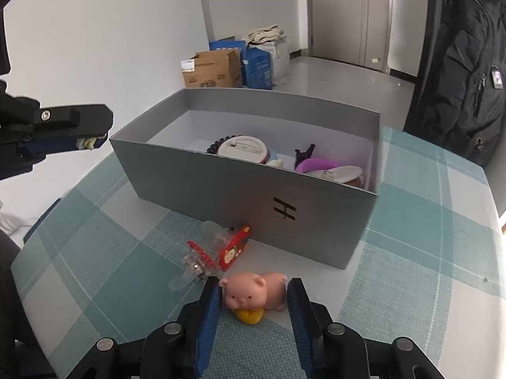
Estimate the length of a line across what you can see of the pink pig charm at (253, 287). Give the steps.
Actual size ~ 1.9 cm
Endpoints: (253, 272), (254, 310)
Size in the image = sqrt((254 - 253)**2 + (310 - 272)**2) = 38 px
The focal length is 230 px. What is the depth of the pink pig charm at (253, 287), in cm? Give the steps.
Distance = focal length * actual size / size in the image = 230 * 1.9 / 38 = 11.5 cm
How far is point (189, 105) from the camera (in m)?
0.207
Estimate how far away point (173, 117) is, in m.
0.196
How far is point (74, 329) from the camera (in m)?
0.115
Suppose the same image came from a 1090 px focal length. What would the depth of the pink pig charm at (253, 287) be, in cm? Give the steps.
Distance = focal length * actual size / size in the image = 1090 * 1.9 / 38 = 54.5 cm
